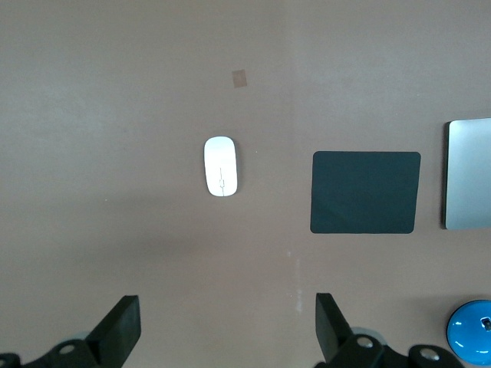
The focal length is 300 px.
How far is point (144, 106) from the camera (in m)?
0.550
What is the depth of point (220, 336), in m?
0.629
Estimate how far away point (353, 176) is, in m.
0.569
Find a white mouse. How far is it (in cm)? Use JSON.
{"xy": [220, 162], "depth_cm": 55.4}
